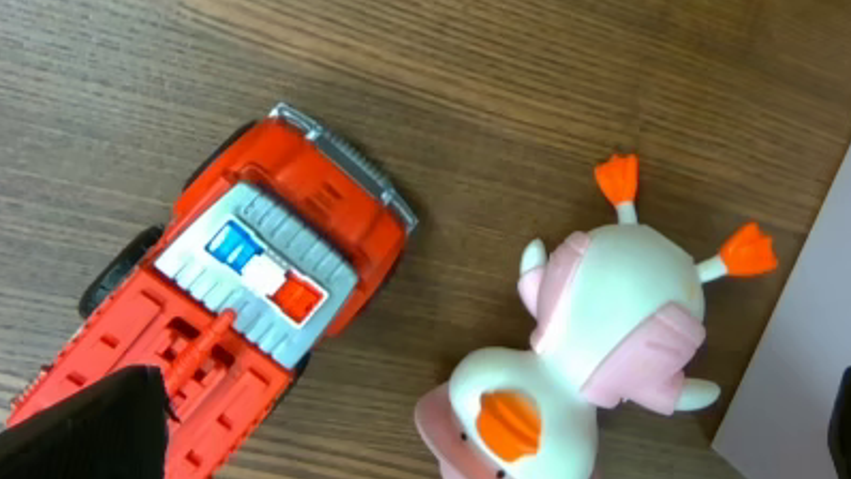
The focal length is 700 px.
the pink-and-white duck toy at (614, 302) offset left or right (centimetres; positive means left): -3.4
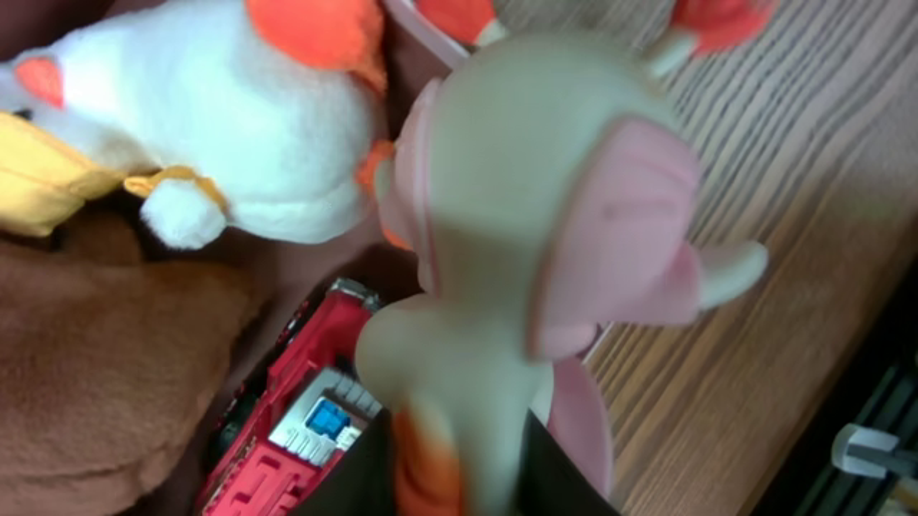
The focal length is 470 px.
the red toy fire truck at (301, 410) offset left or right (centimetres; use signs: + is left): +5.2
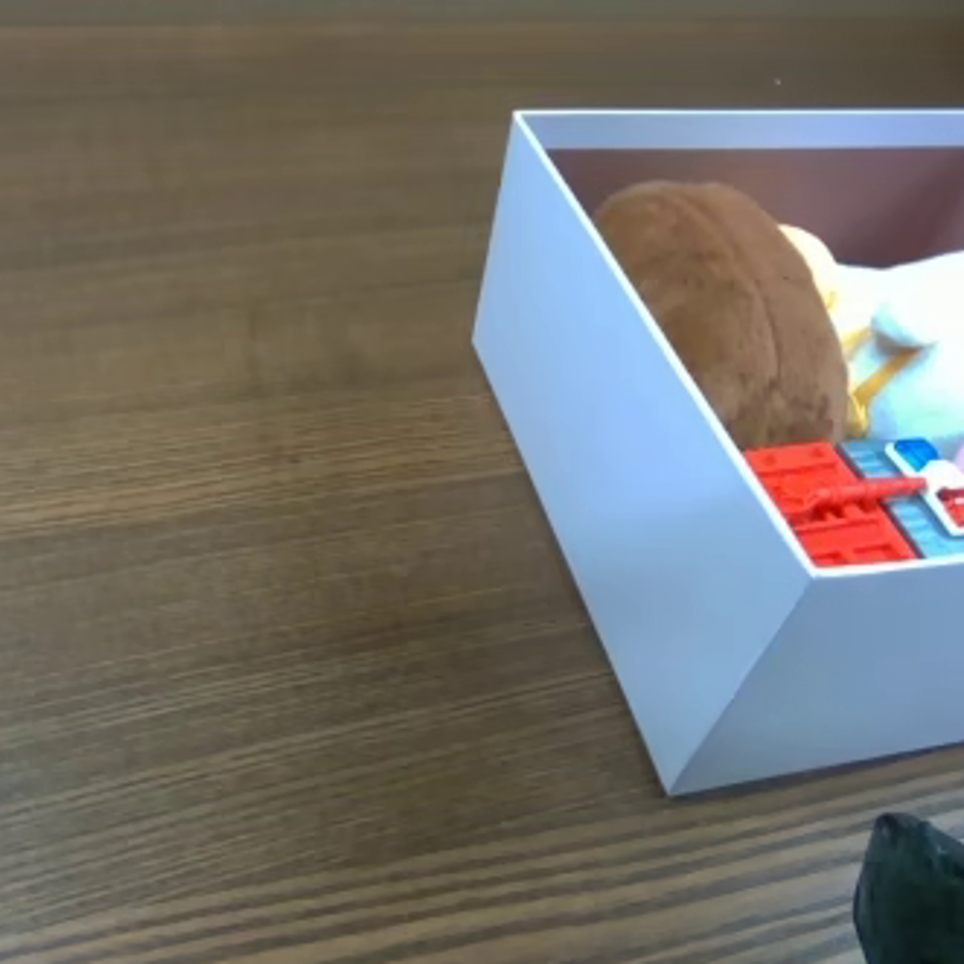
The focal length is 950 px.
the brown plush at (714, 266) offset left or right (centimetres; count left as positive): -8.4
